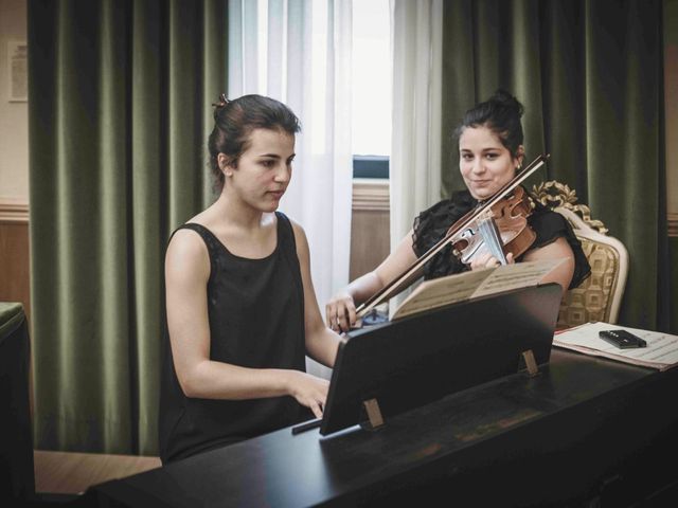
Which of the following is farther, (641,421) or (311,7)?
(311,7)

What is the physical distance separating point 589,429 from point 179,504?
2.34ft

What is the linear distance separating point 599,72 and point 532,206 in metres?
0.75

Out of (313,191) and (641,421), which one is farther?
(313,191)

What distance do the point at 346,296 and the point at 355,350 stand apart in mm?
744

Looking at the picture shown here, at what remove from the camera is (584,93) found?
2.38 m

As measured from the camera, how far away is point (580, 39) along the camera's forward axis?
7.74ft

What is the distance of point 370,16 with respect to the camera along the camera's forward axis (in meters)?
2.56

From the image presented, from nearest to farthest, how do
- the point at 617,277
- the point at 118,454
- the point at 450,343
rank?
the point at 450,343, the point at 617,277, the point at 118,454

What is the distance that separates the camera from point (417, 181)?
2381 millimetres

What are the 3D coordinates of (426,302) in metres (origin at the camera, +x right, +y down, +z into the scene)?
(0.13, 0.07, 0.92)

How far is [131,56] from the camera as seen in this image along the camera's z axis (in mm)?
2340

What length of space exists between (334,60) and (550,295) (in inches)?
58.3

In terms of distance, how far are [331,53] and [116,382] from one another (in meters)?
1.47

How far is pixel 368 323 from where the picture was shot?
2387 millimetres

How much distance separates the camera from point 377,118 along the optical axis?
8.66 ft

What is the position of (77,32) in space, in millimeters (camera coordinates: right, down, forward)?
(-940, -799, 2295)

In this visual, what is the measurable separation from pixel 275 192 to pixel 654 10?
65.3 inches

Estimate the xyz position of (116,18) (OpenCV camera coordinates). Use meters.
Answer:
(-0.79, -0.84, 2.27)

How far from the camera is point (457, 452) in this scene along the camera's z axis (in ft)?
2.89

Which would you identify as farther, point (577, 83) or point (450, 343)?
point (577, 83)

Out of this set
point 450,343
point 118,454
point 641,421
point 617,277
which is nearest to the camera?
point 450,343

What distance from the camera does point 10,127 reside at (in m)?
2.47
